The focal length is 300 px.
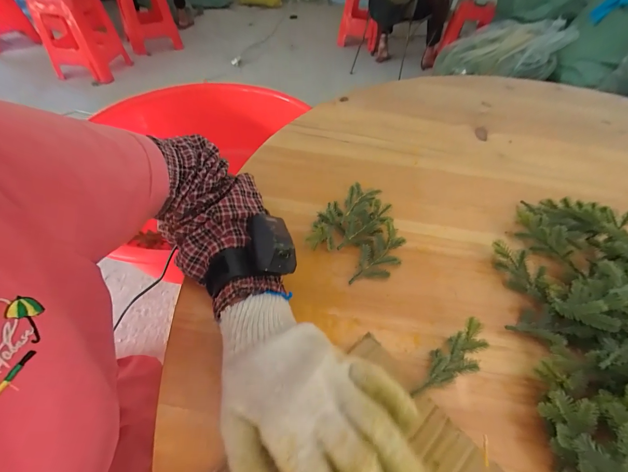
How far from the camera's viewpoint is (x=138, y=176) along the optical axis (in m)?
0.267

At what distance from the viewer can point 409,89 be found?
65.8 cm

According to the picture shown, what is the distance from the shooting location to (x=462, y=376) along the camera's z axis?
0.879 ft

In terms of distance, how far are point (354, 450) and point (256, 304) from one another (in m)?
0.121

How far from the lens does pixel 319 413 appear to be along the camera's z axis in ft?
0.607

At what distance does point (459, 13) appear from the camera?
2018mm

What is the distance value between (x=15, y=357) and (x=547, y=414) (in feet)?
1.233

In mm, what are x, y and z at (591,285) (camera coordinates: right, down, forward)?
(272, 48, 292)

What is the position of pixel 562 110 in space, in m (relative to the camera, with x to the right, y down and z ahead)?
(0.533, -0.269, 0.641)

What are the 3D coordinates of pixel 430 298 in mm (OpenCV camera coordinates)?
(125, 67, 321)

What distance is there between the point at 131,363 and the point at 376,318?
0.325 meters

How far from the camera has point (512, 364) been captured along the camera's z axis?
282 mm

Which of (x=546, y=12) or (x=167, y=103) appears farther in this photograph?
(x=546, y=12)

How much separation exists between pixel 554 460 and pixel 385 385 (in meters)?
0.161

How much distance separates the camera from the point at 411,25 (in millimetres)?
2065

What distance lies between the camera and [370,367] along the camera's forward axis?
0.691 ft

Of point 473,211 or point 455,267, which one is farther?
point 473,211

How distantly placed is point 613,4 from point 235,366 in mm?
2258

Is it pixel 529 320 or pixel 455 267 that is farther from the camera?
pixel 455 267

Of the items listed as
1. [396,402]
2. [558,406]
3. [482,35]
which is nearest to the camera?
[396,402]

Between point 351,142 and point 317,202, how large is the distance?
164mm

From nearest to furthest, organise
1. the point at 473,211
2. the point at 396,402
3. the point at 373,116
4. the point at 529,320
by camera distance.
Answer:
the point at 396,402, the point at 529,320, the point at 473,211, the point at 373,116

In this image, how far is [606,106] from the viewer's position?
65.4 centimetres
